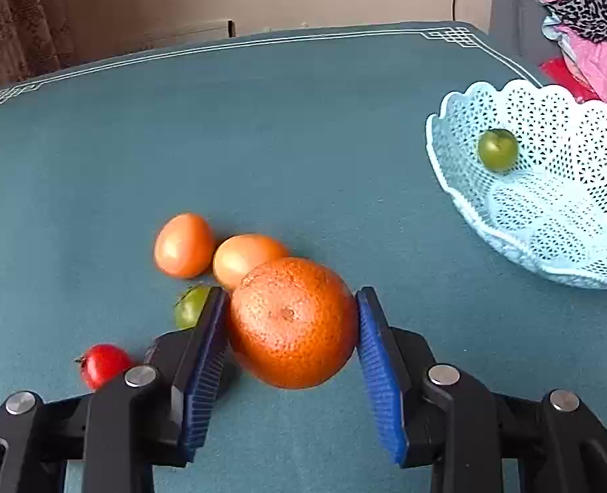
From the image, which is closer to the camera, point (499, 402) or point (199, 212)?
point (499, 402)

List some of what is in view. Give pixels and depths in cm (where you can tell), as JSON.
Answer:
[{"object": "green tomato", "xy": [498, 149], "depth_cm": 28.5}, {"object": "basket", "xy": [593, 274]}]

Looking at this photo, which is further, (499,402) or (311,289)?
(311,289)

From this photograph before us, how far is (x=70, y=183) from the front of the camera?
0.313m

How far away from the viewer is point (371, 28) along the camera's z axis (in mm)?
536

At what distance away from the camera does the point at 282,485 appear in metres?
0.176

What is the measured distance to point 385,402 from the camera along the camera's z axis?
0.080 m

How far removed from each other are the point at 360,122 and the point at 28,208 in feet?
1.019

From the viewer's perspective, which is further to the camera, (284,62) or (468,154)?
(284,62)

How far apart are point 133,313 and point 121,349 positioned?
0.036 metres

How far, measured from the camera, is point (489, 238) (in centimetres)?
22.0

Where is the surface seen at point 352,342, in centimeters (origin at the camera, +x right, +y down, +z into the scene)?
(1.3, 2.6, 10.8)

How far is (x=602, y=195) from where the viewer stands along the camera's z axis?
276mm

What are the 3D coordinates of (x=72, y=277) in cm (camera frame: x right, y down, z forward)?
(-15.9, 2.5, 25.2)

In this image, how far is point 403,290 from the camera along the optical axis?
0.817 ft

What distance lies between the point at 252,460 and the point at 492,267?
0.191 metres

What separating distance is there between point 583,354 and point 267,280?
0.708ft

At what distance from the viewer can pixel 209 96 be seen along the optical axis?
40.5cm
